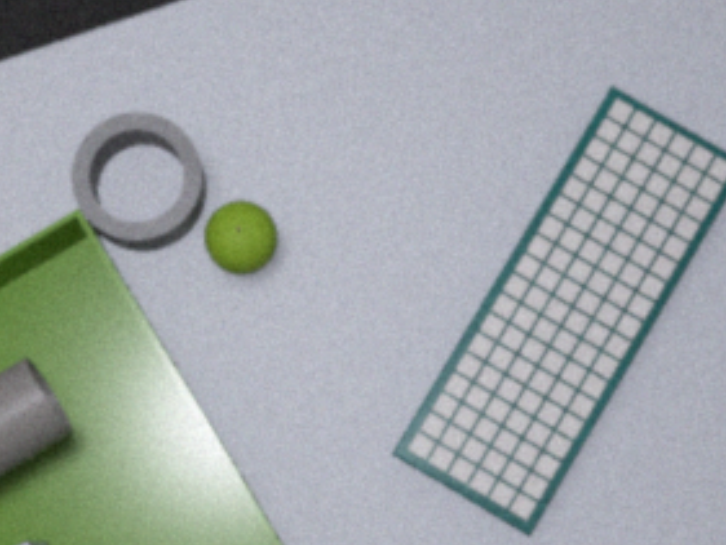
Seen from the camera, the keyboard at pixel x=569, y=311 lies at a depth of 1.2 meters.
distance from the surface at x=696, y=249 to the surface at x=453, y=355 is roughly 0.2 meters
The surface at x=696, y=249 lies at roughly 1.3 meters from the camera.
In camera coordinates, the surface at x=538, y=226 has a depth of 1.3 meters.
The surface at x=453, y=355 appears at a camera distance of 1.2 meters.
Going straight from the surface at x=231, y=497 to the keyboard at pixel x=569, y=311 covers 0.3 meters.
